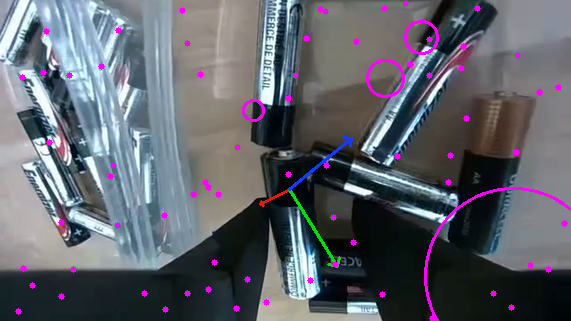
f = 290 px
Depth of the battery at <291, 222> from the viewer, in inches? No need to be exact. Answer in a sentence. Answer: From the viewpoint of this photo, the battery at <291, 222> is 4 in away.
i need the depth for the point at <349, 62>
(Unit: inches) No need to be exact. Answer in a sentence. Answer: The picture puts the point at <349, 62> at a depth of 4 in.
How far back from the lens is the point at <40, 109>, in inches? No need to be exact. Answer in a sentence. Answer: Measured from the camera, the point at <40, 109> is 4 in away.
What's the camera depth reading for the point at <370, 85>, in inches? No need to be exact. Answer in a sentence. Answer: The distance between the lens and the point at <370, 85> is 4 in.
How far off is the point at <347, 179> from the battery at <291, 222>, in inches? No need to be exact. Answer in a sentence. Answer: The actual distance between the battery at <291, 222> and the point at <347, 179> is close to 1 in.
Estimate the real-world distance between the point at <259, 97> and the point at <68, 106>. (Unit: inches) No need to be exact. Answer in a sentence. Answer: distance from the point at <259, 97> to the point at <68, 106> is roughly 3 in
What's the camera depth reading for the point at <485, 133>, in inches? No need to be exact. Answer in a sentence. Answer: From where the picture was taken, the point at <485, 133> is about 4 in away.
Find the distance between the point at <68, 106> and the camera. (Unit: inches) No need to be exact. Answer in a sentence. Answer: Relative to the camera, the point at <68, 106> sits at a depth of 4 in.
